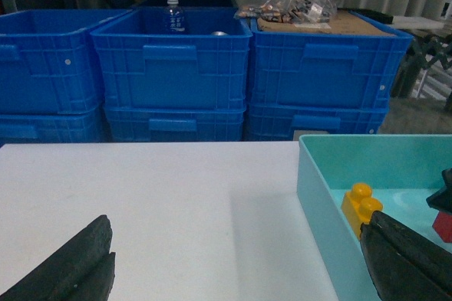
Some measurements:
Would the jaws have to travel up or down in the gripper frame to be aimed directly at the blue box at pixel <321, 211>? down
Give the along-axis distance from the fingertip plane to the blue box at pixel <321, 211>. 20.5 centimetres
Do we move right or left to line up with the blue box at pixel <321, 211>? right
